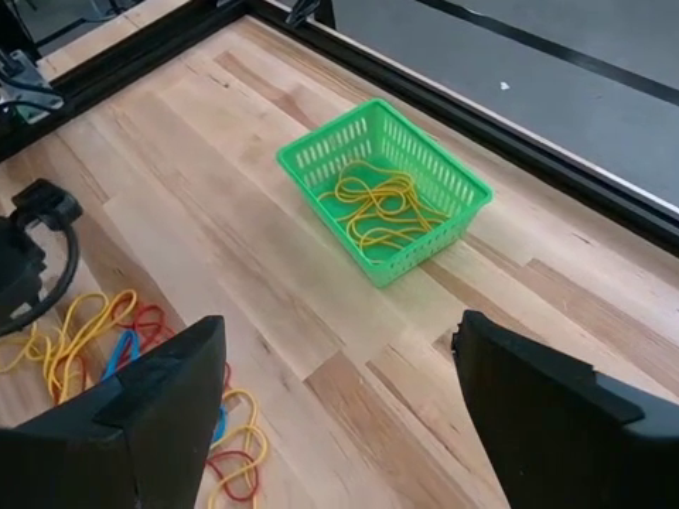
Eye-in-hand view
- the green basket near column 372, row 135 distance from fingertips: 359 millimeters
